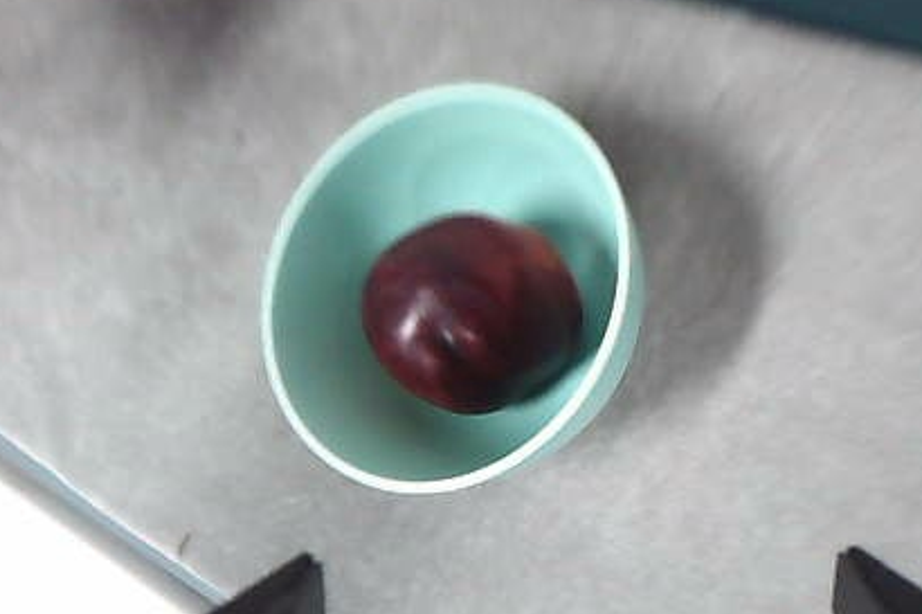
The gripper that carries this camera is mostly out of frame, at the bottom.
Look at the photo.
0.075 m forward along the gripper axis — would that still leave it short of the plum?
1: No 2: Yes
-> 2
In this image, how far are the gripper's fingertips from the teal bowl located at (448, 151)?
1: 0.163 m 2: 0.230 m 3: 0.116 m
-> 2
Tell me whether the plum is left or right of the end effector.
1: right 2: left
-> 2
